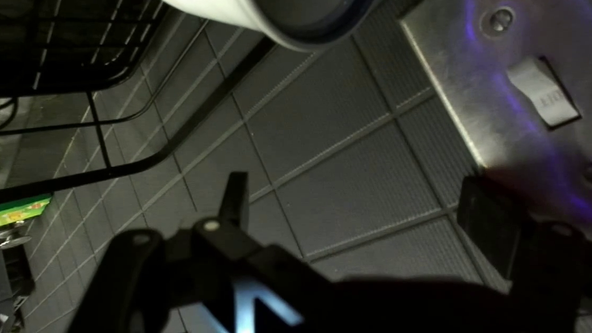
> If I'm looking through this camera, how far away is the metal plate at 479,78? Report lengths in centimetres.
14.7 cm
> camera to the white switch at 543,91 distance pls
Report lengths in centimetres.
13.0 cm
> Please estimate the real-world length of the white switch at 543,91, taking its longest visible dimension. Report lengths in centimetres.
2.5 cm
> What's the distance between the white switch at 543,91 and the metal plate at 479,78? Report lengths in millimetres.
23 mm
